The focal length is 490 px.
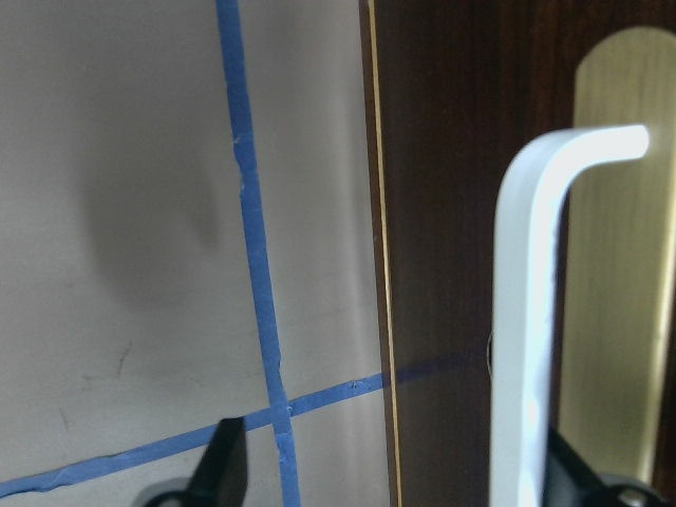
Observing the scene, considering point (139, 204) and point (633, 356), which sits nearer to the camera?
point (633, 356)

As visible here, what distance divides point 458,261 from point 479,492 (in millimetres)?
103

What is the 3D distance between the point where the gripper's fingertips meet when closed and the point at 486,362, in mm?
57

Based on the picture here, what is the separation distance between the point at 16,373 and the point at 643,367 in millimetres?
240

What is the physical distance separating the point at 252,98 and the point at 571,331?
17.1cm

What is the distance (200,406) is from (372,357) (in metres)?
0.099

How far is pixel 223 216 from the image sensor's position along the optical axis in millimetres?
237

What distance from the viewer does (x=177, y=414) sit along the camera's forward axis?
24.9cm

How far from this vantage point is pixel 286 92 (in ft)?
0.778

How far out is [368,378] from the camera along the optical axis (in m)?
0.288

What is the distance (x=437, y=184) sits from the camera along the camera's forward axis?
0.202 metres

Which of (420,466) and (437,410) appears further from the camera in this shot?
(420,466)

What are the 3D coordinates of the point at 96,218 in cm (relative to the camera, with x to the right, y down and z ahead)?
(-10.8, -1.7, 21.6)

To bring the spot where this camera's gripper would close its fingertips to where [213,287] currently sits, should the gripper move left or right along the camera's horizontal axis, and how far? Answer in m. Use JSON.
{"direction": "left", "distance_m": 0.075}

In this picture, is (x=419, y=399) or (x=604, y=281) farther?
(x=419, y=399)

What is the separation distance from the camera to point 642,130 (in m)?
0.110

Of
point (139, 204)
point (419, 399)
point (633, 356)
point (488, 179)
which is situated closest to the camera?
point (633, 356)

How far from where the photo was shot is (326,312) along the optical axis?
0.884ft

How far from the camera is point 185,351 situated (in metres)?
0.244

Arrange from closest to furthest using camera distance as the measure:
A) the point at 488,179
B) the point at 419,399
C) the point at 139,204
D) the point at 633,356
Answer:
the point at 633,356, the point at 488,179, the point at 139,204, the point at 419,399

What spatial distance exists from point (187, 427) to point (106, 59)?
178 millimetres

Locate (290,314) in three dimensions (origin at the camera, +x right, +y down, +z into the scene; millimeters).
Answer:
(-27, 31, 262)

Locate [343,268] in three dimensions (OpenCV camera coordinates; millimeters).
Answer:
(2, 7, 268)

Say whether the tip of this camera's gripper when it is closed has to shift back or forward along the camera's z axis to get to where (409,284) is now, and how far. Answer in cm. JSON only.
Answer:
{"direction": "forward", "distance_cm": 7.8}

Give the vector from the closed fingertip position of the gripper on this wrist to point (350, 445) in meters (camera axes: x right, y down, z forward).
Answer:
(-0.007, 0.056, 0.133)

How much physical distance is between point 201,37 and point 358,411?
0.216 meters

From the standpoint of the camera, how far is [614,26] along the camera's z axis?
0.117 metres
